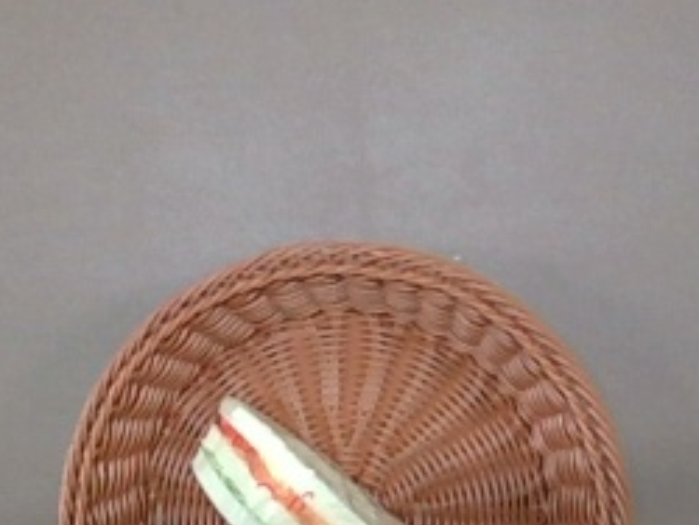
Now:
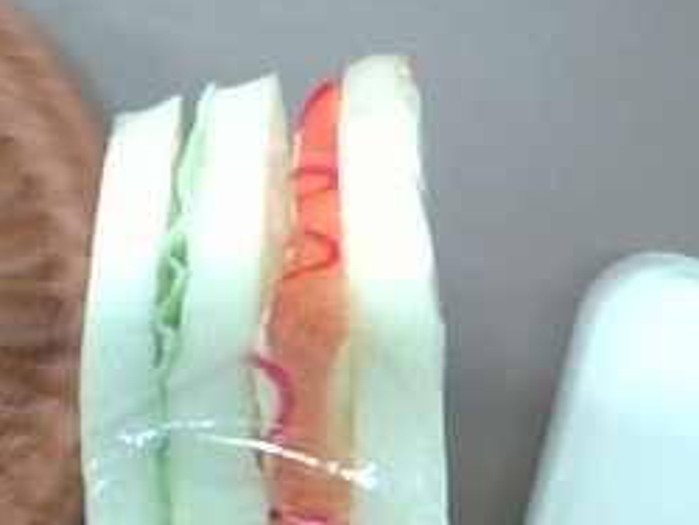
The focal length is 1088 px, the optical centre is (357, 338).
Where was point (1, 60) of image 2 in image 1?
[478, 305]
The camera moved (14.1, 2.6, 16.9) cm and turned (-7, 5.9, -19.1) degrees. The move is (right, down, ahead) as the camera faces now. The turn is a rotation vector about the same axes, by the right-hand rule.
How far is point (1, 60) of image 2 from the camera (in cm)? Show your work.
Same point in image 1: (478, 305)
Lens distortion: small
With the camera's turn undone = (478, 305) rotated by (7, -5.9, 19.1) degrees = (394, 197)
Shift in x = 394 - 1 = 393 px
Pixels from centre = 394 - 357 = 37 px
Depth = (focal length * move right - pixels from centre * move ahead) / shift = (1088 * 14.1 - 37 * 16.9) / 393 = (15340.8 - 625.3) / 393 = 14715.5 / 393 = 37.4 cm
